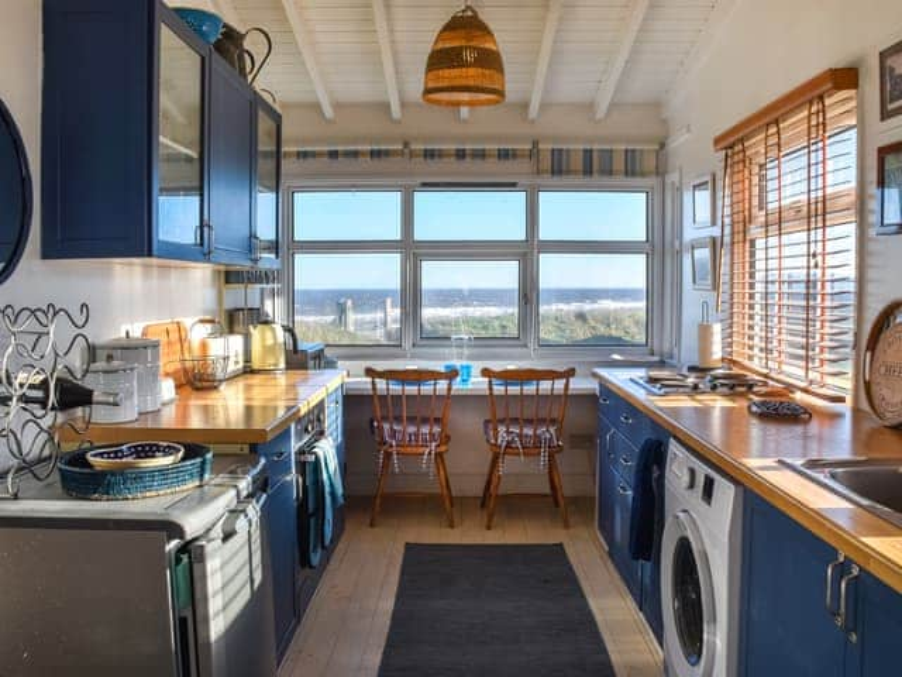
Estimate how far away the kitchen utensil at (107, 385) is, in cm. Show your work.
Opposite edges: (112, 362), (112, 423)
True size ≈ 19.2 cm
Apparent size = 423 - 362 = 61 px
Focal length ≈ 800 px
Depth = focal length * true size / apparent size = 800 * 19.2 / 61 = 251.8 cm
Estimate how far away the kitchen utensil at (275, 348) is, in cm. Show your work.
Opposite edges: (271, 320), (271, 371)
True size ≈ 24.7 cm
Apparent size = 371 - 320 = 51 px
Depth = focal length * true size / apparent size = 800 * 24.7 / 51 = 387.5 cm
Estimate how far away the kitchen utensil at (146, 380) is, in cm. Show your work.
Opposite edges: (139, 337), (139, 413)
True size ≈ 25.4 cm
Apparent size = 413 - 337 = 76 px
Depth = focal length * true size / apparent size = 800 * 25.4 / 76 = 267.4 cm
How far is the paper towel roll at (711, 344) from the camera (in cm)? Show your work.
Opposite edges: (710, 321), (710, 367)
True size ≈ 21.0 cm
Apparent size = 367 - 321 = 46 px
Depth = focal length * true size / apparent size = 800 * 21.0 / 46 = 365.2 cm
